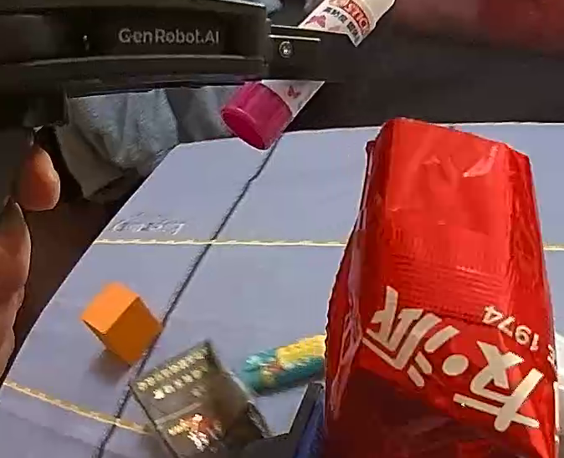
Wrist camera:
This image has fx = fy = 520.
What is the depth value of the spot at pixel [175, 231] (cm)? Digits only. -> 42.3
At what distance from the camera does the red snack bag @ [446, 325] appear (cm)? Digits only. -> 7.3
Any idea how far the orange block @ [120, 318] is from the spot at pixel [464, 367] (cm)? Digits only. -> 27.3
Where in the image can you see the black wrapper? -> [195, 402]
